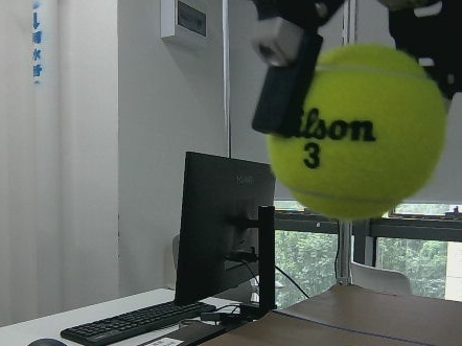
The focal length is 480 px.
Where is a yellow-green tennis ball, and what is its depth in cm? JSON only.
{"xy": [365, 148], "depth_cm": 19.3}
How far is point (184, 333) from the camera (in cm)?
103.8
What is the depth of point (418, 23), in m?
0.21
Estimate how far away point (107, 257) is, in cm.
242.0
